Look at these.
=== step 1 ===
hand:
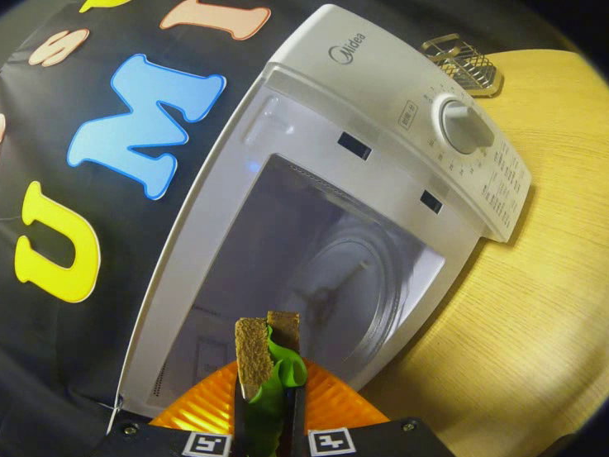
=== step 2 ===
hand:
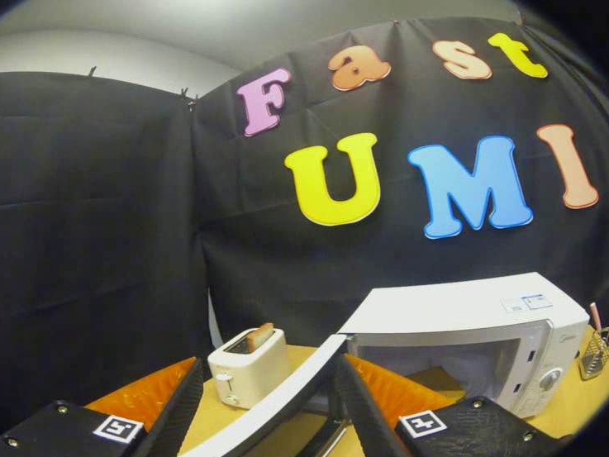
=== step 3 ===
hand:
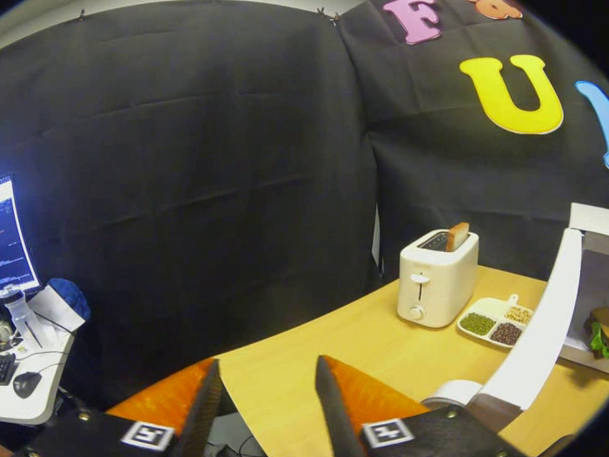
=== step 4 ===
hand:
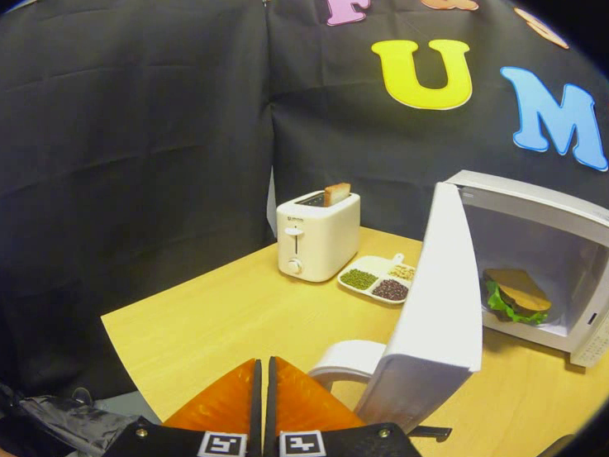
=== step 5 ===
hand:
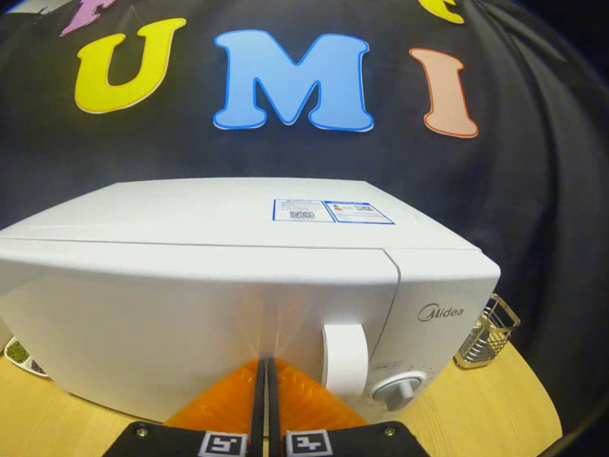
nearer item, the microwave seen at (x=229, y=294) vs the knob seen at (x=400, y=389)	microwave
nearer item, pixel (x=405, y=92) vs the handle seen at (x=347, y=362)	handle seen at (x=347, y=362)
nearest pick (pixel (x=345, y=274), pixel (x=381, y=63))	pixel (x=345, y=274)
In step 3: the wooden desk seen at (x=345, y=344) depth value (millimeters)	477
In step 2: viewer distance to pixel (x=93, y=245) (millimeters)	700
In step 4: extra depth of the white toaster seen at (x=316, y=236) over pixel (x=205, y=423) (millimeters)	436
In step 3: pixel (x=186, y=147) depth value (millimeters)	711
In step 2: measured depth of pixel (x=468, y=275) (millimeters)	674
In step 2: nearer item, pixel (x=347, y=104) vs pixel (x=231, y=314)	pixel (x=347, y=104)
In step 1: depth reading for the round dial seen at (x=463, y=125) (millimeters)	132
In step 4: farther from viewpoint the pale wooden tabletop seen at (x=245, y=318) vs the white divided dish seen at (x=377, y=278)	white divided dish
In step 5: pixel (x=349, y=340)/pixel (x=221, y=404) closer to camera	pixel (x=221, y=404)
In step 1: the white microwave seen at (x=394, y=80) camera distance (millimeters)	121
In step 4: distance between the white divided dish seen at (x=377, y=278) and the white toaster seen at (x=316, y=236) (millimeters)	166
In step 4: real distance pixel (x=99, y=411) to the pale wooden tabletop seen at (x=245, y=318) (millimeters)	560
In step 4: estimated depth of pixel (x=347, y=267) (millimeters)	580
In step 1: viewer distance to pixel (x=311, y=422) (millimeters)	70
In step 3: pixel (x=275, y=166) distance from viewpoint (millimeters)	850
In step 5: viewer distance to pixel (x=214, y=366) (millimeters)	130
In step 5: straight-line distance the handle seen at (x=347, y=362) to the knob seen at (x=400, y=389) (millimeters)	74
